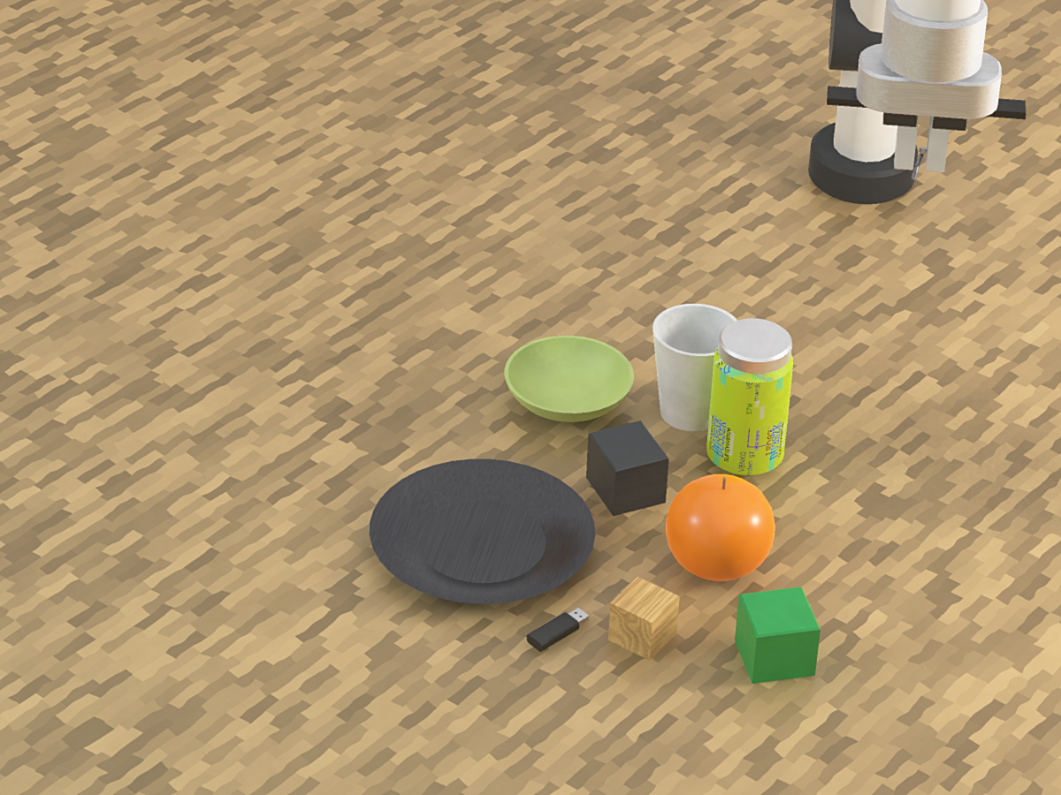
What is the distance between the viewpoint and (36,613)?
218.7 cm

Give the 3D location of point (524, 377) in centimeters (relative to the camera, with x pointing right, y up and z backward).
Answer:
(-0.5, 1.6, -241.8)

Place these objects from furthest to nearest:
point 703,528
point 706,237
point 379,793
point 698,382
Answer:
1. point 706,237
2. point 698,382
3. point 703,528
4. point 379,793

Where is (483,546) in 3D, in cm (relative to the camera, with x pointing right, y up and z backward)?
(-3.6, -11.4, -225.7)

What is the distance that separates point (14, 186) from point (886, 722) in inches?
38.71

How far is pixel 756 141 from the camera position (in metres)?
2.736

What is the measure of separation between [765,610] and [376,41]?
93.4 centimetres

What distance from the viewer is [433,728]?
2102 millimetres

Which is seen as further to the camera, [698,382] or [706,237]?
[706,237]

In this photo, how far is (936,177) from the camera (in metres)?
2.695

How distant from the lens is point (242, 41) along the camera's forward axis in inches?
112.36

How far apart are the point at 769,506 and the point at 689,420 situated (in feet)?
0.573

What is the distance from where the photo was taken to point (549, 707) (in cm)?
212.2

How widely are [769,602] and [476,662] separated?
21.9cm

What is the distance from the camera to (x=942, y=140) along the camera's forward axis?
2016 mm

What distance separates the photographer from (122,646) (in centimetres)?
216.1

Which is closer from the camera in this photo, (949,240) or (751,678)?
(751,678)
